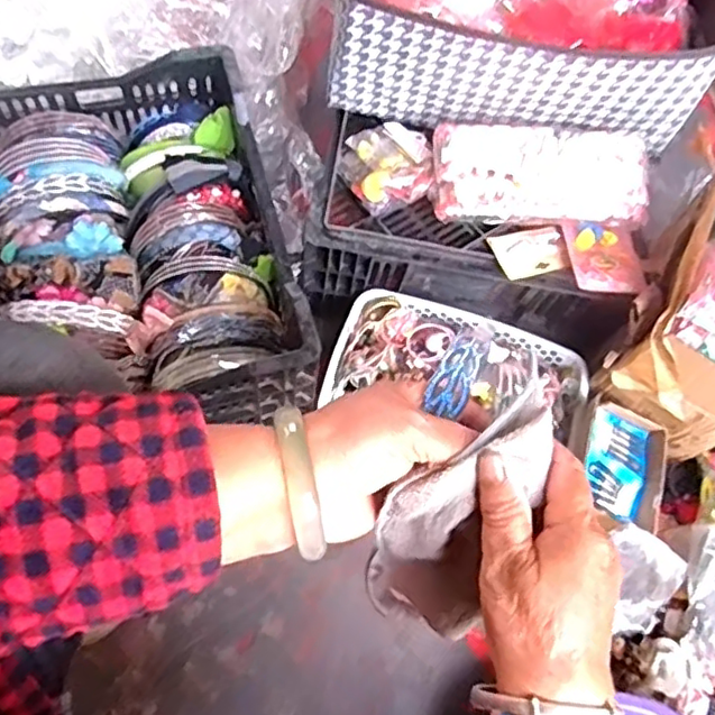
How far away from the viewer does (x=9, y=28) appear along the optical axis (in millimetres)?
777

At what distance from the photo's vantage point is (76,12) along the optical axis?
0.894m

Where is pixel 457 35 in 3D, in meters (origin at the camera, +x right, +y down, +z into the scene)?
(0.096, -0.311, 0.654)

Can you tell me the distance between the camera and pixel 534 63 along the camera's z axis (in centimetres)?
66.8

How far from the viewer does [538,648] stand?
0.283 metres

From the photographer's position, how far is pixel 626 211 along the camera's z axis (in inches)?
29.44

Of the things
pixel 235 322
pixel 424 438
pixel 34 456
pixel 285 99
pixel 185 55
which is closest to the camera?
pixel 34 456

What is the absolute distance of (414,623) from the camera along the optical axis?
772 millimetres

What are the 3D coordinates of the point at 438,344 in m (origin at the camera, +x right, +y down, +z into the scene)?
(0.097, -0.016, 0.813)

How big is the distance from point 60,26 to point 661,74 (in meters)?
0.716

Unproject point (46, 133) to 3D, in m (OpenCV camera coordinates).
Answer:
(-0.347, -0.250, 0.756)

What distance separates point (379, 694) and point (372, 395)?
542 millimetres

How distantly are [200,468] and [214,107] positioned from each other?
2.057 feet

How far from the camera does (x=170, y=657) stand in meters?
0.740

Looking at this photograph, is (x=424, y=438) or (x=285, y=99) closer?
(x=424, y=438)

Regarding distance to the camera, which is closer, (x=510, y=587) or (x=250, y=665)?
(x=510, y=587)

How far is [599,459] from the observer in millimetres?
757

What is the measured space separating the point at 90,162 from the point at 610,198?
1.860 ft

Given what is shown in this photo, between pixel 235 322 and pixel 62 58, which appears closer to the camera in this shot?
pixel 235 322

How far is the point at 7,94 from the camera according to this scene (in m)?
0.744

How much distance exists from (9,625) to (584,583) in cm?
24.2

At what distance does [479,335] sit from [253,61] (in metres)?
0.506

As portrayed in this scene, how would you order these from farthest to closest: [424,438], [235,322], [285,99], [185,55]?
[285,99]
[185,55]
[235,322]
[424,438]
